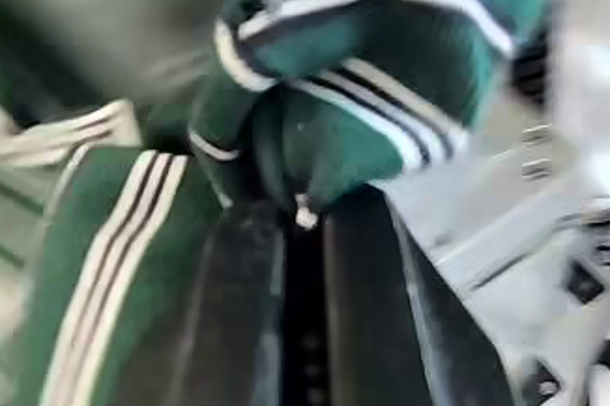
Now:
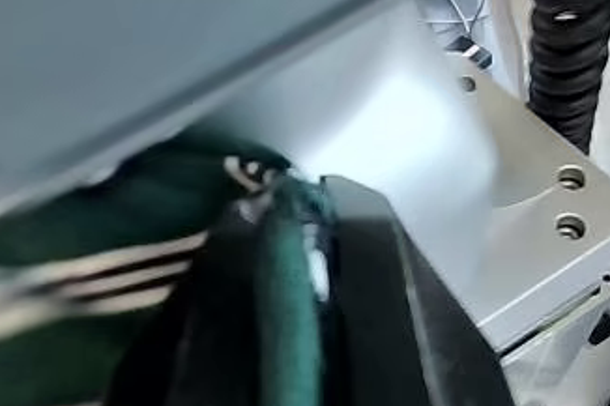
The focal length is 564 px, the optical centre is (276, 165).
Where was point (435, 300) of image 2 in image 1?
on the gripper
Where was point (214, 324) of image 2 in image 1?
on the gripper
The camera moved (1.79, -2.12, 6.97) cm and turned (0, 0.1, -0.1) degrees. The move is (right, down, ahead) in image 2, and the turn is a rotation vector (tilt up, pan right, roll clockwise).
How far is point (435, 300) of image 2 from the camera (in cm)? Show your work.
Match in image 1: it moves with the camera, so can't triangulate
Depth ≈ 6.7 cm
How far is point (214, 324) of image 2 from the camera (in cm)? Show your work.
Match in image 1: it moves with the camera, so can't triangulate
Depth ≈ 6.3 cm
